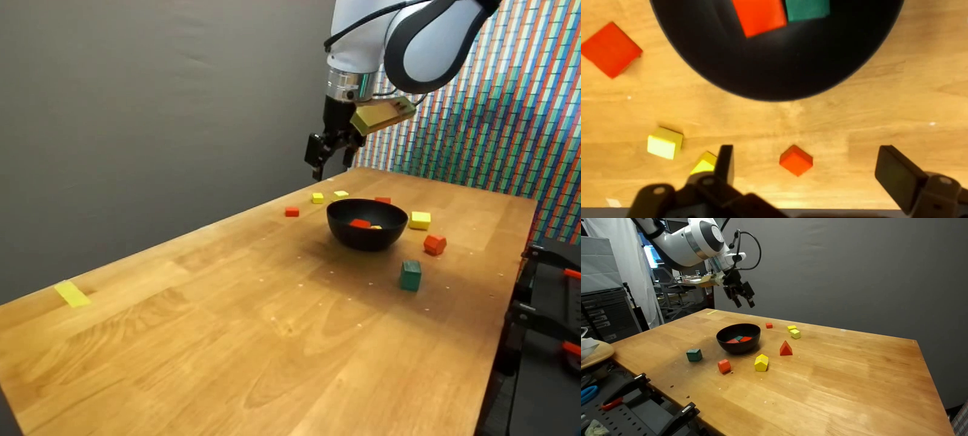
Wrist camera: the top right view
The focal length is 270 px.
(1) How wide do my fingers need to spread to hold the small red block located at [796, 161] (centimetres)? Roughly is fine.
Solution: Around 4 centimetres across.
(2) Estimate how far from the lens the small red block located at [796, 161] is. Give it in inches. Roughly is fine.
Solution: Roughly 13 inches from the viewpoint.
